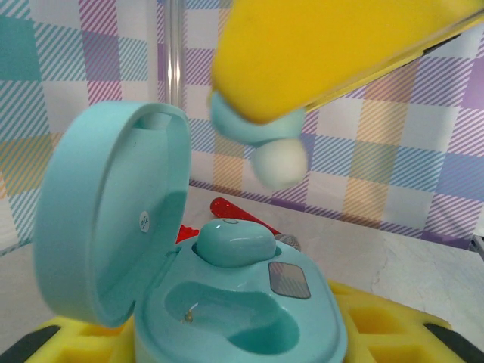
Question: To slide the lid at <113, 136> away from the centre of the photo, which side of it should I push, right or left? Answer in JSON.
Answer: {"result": "right"}

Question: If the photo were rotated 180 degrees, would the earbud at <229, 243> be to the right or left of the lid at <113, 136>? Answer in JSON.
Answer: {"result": "left"}

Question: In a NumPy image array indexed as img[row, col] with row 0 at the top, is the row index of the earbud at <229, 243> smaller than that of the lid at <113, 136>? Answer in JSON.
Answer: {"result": "no"}

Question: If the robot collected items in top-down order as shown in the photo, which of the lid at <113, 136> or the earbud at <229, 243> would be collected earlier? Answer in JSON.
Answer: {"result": "the lid"}

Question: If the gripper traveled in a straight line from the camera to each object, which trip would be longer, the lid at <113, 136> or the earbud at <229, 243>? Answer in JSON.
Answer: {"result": "the earbud"}

